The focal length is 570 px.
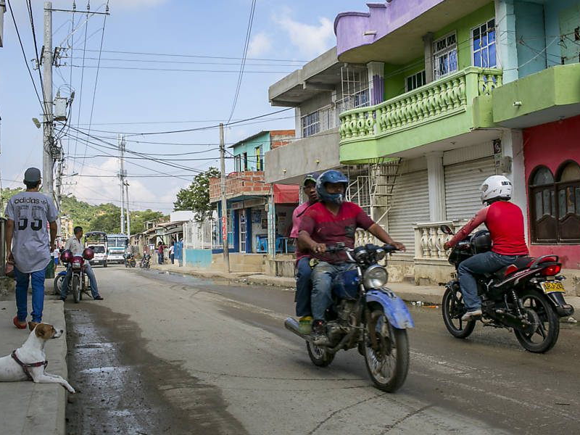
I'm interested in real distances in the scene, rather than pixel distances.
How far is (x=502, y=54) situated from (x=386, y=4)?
464 centimetres

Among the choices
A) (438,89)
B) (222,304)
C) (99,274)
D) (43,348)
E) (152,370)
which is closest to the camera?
(43,348)

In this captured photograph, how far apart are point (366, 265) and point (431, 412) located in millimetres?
1331

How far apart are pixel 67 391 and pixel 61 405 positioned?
0.68 meters

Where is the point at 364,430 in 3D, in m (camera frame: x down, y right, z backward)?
(1.40, 0.49, -3.78)

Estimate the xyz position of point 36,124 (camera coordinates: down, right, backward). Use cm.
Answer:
(-405, -1100, -2464)

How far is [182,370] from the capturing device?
5.67 metres

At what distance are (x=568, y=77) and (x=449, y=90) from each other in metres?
3.47

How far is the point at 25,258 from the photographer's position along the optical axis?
6754 mm

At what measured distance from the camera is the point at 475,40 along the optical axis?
1523 cm

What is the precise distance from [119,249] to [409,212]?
136 ft

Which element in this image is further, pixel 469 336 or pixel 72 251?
pixel 72 251

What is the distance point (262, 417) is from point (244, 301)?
27.8ft

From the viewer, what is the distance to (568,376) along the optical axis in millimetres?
5178

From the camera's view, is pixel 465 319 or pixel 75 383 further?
pixel 465 319

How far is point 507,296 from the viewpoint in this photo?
6.46m

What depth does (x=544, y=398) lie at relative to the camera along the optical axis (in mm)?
4484

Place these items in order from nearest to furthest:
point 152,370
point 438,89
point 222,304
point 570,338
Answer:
point 152,370 → point 570,338 → point 222,304 → point 438,89

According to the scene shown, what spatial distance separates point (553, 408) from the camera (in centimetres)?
420

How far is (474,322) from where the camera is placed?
7001 millimetres

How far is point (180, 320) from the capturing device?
9.29 metres

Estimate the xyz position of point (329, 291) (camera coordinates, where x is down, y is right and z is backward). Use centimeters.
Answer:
(67, 36, -520)

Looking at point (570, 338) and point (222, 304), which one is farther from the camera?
point (222, 304)
